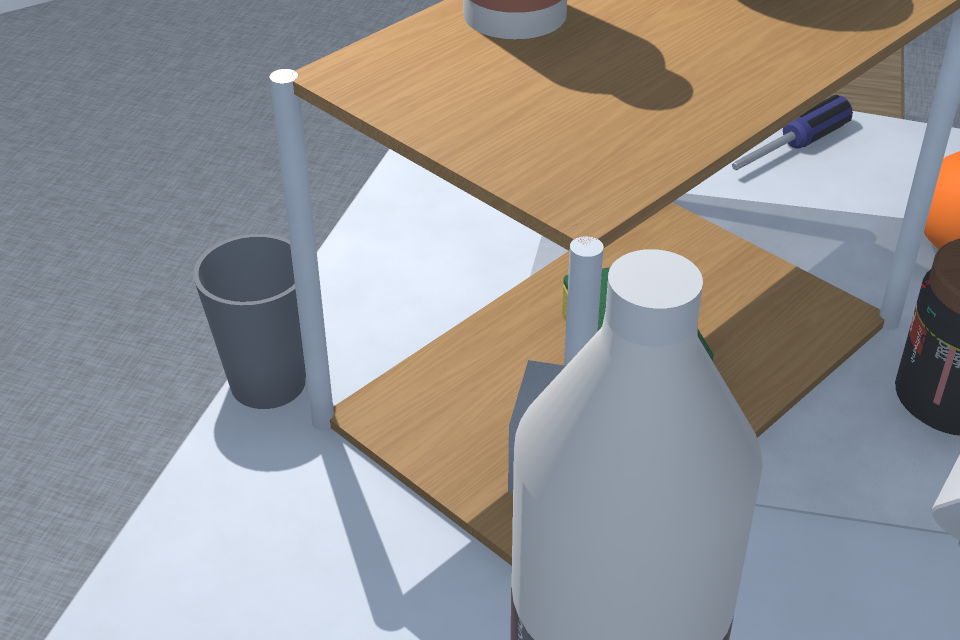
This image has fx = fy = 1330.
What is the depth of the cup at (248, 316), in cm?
81.5
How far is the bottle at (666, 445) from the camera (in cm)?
46.3
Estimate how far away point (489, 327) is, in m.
0.86
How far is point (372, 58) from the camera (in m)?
0.67
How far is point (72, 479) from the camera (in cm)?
203.2
